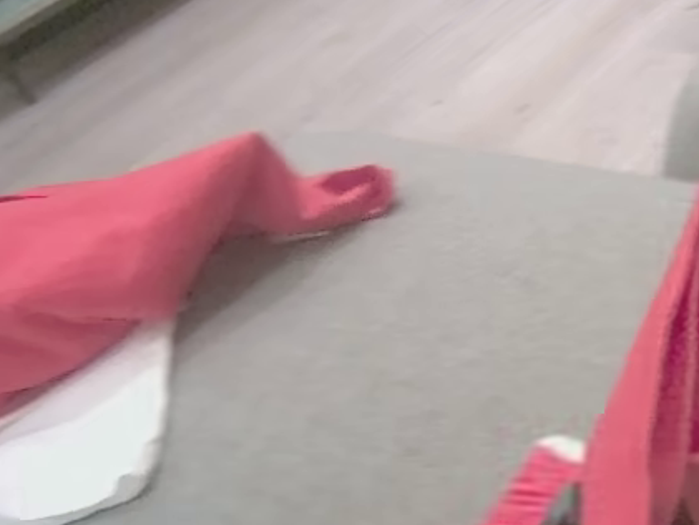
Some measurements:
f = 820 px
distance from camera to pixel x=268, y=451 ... 12.9 inches
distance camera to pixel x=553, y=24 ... 58.6 inches
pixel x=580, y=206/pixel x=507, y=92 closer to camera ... pixel x=580, y=206
